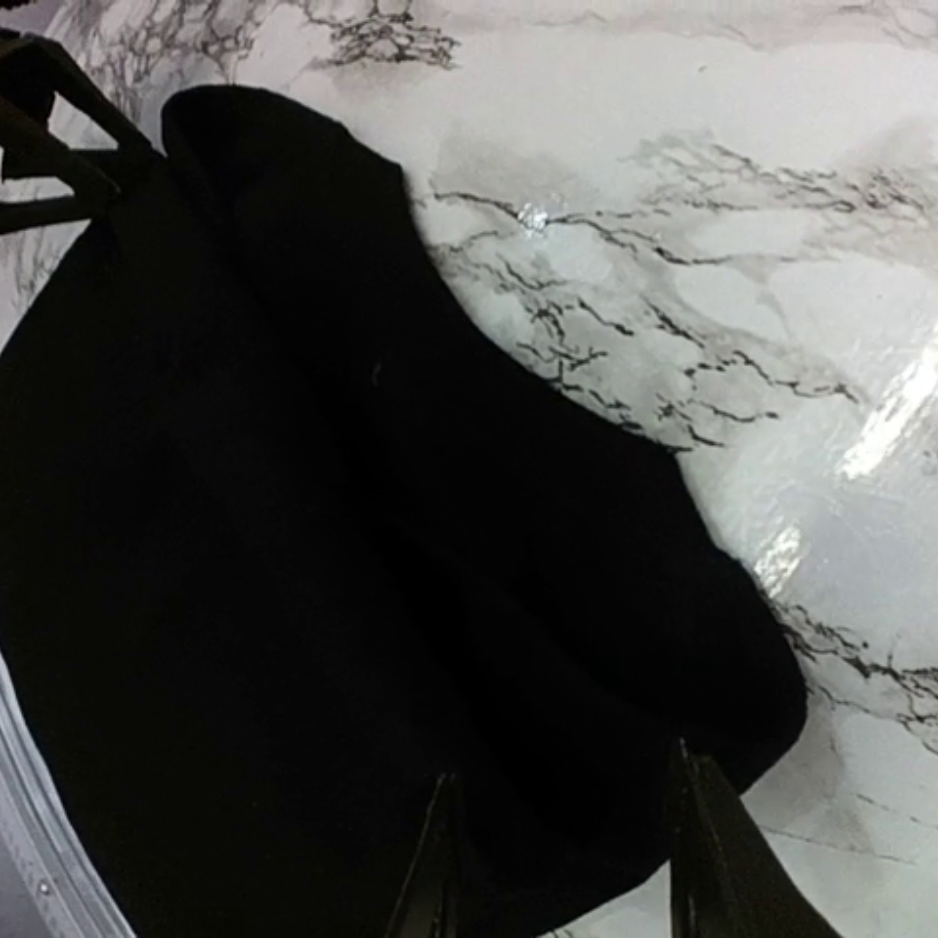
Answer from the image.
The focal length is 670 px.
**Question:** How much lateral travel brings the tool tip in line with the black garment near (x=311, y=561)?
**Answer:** Left: 5.5 centimetres

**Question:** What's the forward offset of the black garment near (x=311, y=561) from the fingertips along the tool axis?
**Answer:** Around 6.7 centimetres

